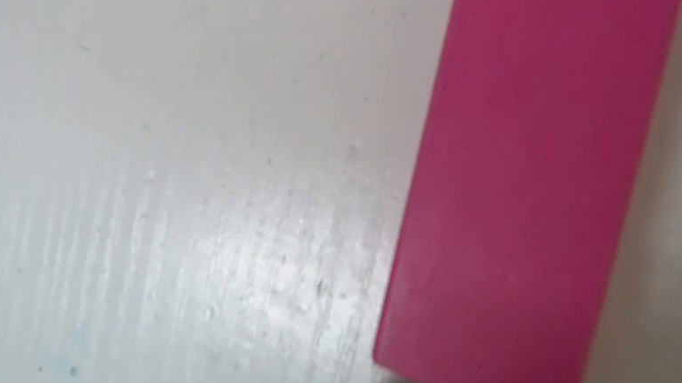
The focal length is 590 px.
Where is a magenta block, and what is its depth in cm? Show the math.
Position in the image: (530, 173)
Endpoints: (418, 149), (631, 200)
Size in pixels = √((631 - 418)² + (200 - 149)²) = 219 px
Actual size ≈ 2.9 cm
Depth = focal length × actual size / size in pixels = 590 × 2.9 / 219 = 7.8 cm
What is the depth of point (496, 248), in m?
0.083
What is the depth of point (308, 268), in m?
0.107
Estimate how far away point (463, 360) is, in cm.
8.4
